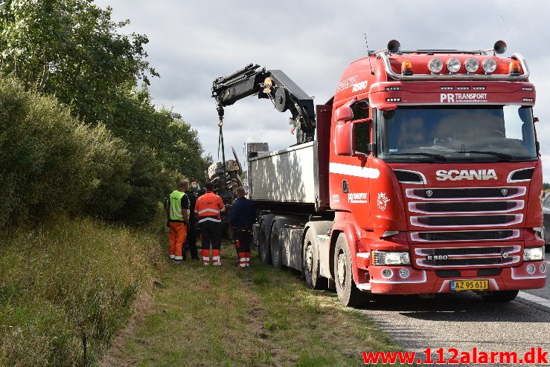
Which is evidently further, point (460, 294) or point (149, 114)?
point (149, 114)

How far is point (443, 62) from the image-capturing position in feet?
28.6

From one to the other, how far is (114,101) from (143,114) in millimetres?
2857

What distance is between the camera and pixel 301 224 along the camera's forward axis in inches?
508

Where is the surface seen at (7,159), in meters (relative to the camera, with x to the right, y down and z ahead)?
(-4.25, -0.38, 10.30)

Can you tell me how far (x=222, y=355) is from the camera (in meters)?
6.31

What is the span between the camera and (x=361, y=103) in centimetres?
902

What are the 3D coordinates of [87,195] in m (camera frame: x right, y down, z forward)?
(-4.20, 0.28, 14.52)

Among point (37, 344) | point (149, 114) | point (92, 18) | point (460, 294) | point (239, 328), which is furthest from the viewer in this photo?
point (149, 114)

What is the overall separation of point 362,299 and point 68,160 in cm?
672

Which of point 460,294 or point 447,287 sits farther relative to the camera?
point 460,294

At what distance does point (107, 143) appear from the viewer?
56.6 ft

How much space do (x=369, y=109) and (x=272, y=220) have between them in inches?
260

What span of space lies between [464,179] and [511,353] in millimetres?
2460

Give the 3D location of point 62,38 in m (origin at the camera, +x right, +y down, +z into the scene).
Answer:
(-5.87, -4.02, 17.94)

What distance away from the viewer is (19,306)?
21.8 ft

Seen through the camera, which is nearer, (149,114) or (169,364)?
(169,364)

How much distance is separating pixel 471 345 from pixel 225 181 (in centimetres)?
1436

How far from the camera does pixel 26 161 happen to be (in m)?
10.4

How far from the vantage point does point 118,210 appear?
765 inches

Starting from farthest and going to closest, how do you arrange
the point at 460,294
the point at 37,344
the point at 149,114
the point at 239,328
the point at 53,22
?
the point at 149,114 > the point at 53,22 > the point at 460,294 > the point at 239,328 > the point at 37,344

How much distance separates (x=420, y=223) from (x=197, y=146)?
72.8 metres

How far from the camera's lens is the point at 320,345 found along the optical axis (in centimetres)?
680
